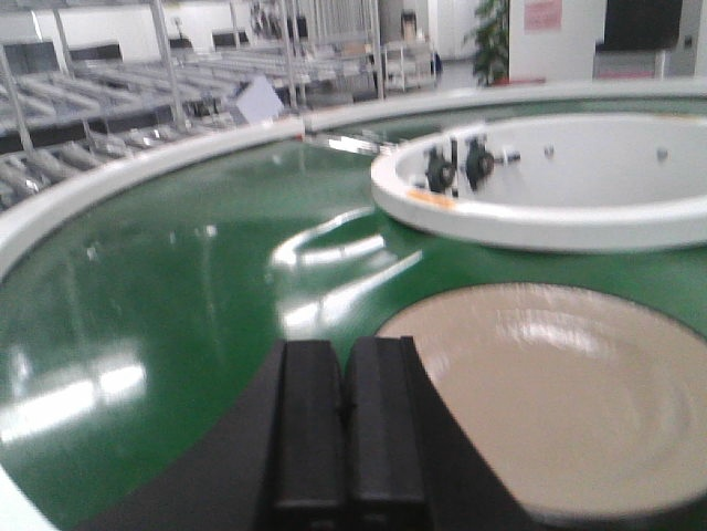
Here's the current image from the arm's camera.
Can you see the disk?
yes

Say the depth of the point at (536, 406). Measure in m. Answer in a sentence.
The point at (536, 406) is at a depth of 0.337m.

